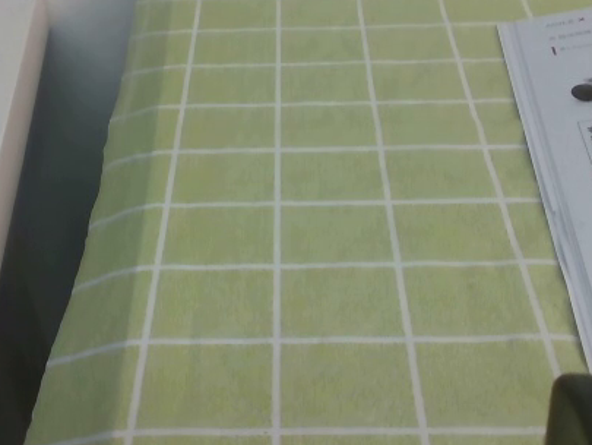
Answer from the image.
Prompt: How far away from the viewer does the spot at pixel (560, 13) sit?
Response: 52.5 cm

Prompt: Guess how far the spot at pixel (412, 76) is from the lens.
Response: 47.8 cm

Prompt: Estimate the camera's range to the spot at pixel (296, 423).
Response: 31.1 cm

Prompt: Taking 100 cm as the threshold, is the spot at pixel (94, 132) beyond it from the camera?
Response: nope

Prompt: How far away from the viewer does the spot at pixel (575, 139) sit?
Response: 43.4 cm

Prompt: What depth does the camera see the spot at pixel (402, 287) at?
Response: 36.0 cm

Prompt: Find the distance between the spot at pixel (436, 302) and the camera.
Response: 35.4 cm

